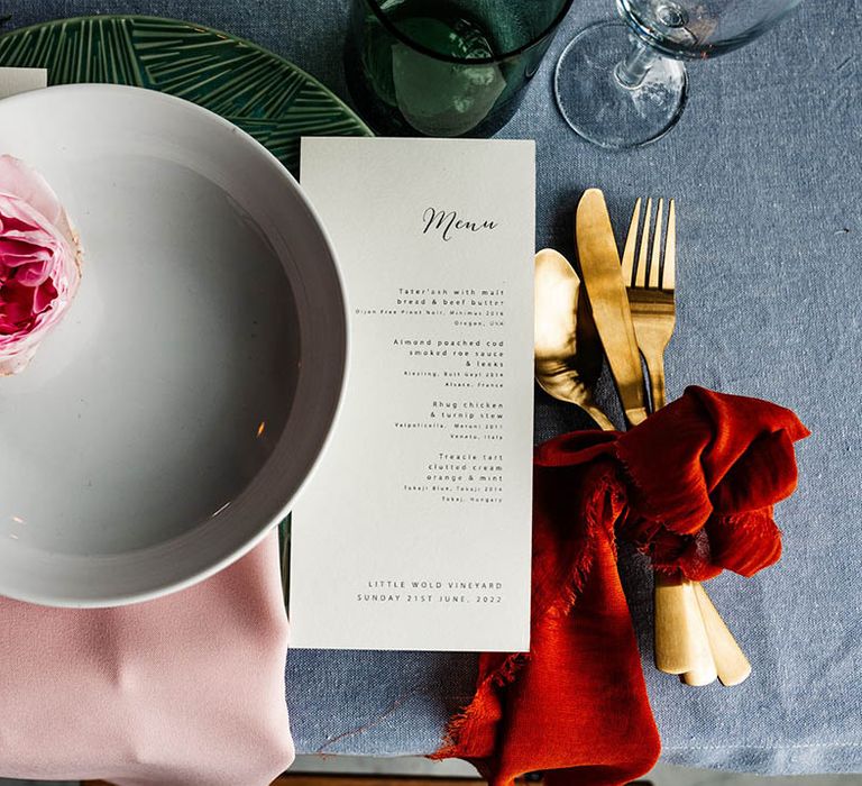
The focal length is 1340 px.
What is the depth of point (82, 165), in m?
0.52
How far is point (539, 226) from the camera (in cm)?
57.8
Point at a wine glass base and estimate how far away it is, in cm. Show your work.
Position in the image: (610, 96)
Edges: (561, 56), (672, 126)
Apparent span = sqrt((672 - 561)^2 + (126 - 56)^2) = 131 px
Actual span ≈ 5.8 cm
Distance from the camera = focal length * actual span / apparent span = 1340 * 5.8 / 131 = 59.3 cm
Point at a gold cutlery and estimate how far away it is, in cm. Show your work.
Position in the image: (632, 394)
Edges: (585, 192), (693, 677)
Apparent span = sqrt((693 - 585)^2 + (677 - 192)^2) = 497 px
Actual span ≈ 21.1 cm
Distance from the camera = focal length * actual span / apparent span = 1340 * 21.1 / 497 = 56.9 cm
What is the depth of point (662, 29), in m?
0.53
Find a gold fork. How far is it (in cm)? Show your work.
Position in the image: (676, 596)
Edges: (639, 199), (699, 684)
Apparent span = sqrt((699 - 639)^2 + (684 - 199)^2) = 489 px
Actual span ≈ 20.8 cm
Distance from the camera = focal length * actual span / apparent span = 1340 * 20.8 / 489 = 57.0 cm
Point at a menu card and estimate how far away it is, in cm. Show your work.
Position in the image: (424, 399)
Edges: (411, 646), (438, 143)
Apparent span = sqrt((438 - 411)^2 + (646 - 143)^2) = 504 px
Actual span ≈ 21.1 cm
Distance from the camera = focal length * actual span / apparent span = 1340 * 21.1 / 504 = 56.1 cm
